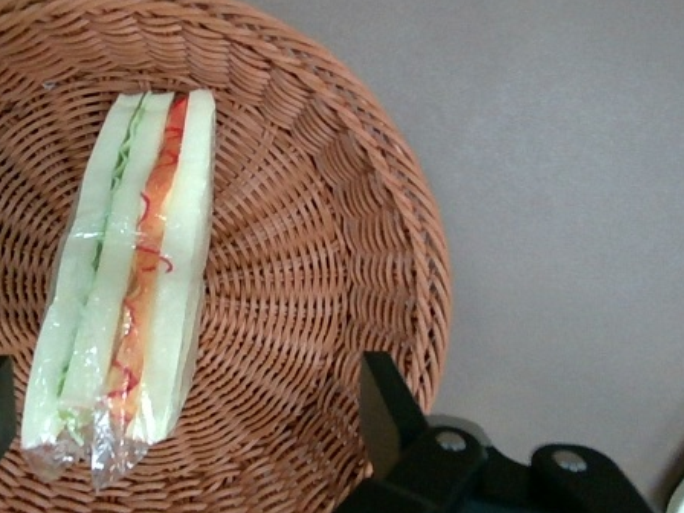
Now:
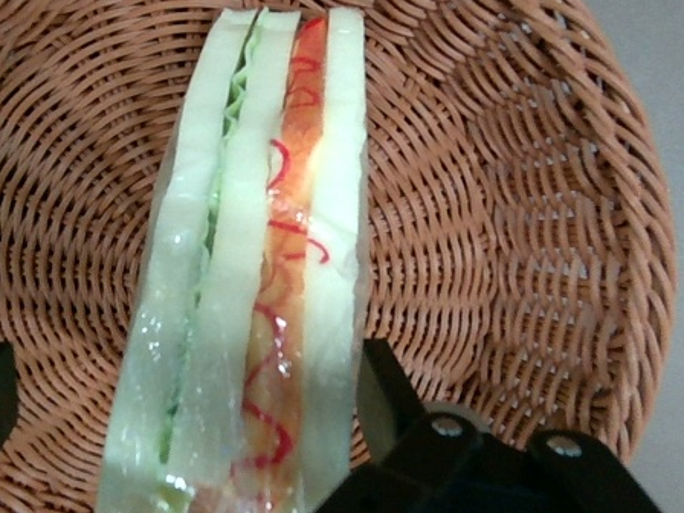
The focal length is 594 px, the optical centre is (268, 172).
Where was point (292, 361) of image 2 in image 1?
[143, 335]
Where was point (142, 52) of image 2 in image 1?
[68, 127]
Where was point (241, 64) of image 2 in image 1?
[127, 137]
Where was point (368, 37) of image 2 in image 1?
[233, 103]
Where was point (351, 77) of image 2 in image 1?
[199, 142]
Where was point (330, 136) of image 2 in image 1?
[178, 187]
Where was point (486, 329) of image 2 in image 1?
[345, 311]
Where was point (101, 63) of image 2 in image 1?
[40, 136]
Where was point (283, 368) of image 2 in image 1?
[136, 340]
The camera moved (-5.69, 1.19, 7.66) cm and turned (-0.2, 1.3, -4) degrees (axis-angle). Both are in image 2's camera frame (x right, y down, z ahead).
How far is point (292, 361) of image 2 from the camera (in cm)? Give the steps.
In image 1: (143, 335)
Lens distortion: small
Corrected for the turn = (143, 335) rotated by (0.2, -1.3, 4) degrees = (118, 324)
Shift in x = 118 - 292 = -174 px
Pixels from centre = 118 - 268 = -150 px
Depth = (focal length * move right - pixels from centre * move ahead) / shift = (594 * (-5.69) - (-150) * 7.66) / (-174) = (-3379.86 - (-1149)) / (-174) = -2230.86 / (-174) = 12.8 cm
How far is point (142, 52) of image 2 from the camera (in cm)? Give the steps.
In image 1: (68, 127)
Lens distortion: small
Corrected for the turn = (68, 127) rotated by (0.2, -1.3, 4) degrees = (57, 110)
Shift in x = 57 - 142 = -85 px
Pixels from centre = 57 - 268 = -211 px
Depth = (focal length * move right - pixels from centre * move ahead) / shift = (594 * (-5.69) - (-211) * 7.66) / (-85) = (-3379.86 - (-1616.26)) / (-85) = -1763.6 / (-85) = 20.7 cm
